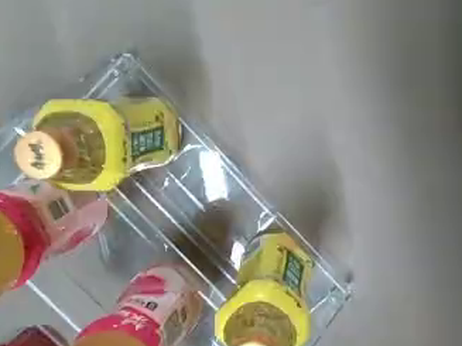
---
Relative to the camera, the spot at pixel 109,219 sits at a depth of 57 centimeters.
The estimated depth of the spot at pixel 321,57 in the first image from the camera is 52 centimeters.
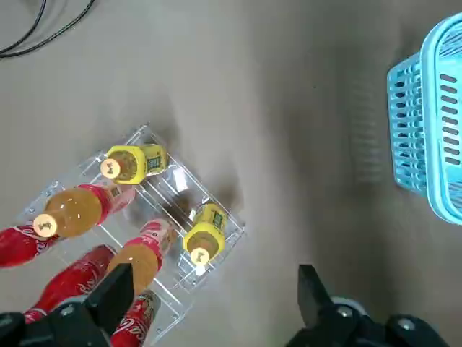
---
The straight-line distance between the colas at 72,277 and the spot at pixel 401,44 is 73 centimeters.
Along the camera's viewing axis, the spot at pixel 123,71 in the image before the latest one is 54 centimeters out.
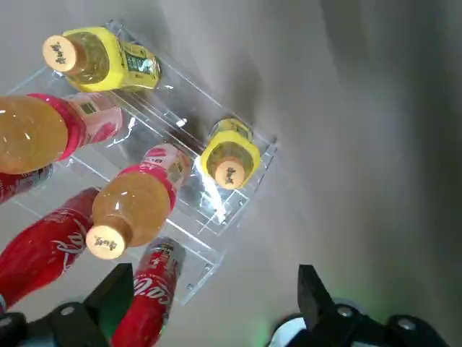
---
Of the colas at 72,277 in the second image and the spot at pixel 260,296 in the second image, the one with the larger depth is the spot at pixel 260,296 in the second image.
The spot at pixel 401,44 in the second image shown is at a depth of 57 centimeters.
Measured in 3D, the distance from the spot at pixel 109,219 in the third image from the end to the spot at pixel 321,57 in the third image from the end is 26 centimeters.
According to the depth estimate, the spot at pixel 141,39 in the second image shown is 58 centimeters from the camera.
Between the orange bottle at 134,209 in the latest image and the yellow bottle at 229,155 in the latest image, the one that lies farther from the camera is the yellow bottle.
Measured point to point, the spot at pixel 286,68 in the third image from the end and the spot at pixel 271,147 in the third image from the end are 8 centimeters apart.
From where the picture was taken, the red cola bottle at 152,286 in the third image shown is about 28 centimeters away.
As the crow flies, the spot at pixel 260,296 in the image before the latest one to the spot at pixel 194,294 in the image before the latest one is 15 centimeters.
